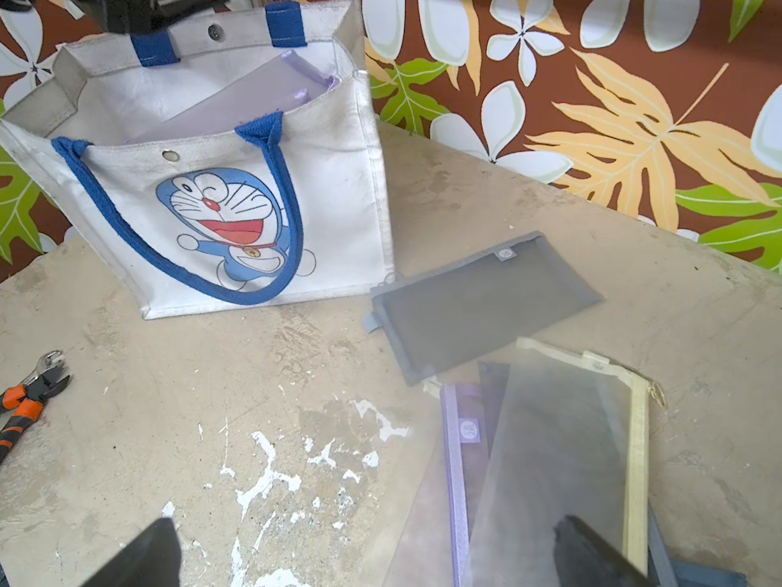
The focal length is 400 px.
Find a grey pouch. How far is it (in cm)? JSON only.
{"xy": [480, 303], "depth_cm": 44.8}
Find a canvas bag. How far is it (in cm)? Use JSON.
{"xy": [340, 206], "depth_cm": 39.0}
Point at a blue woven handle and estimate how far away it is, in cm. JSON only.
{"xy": [290, 206], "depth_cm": 33.5}
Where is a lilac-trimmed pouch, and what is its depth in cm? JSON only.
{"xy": [460, 513], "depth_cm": 31.8}
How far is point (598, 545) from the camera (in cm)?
8.2
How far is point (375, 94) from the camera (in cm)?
68.7
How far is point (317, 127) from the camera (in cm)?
31.3
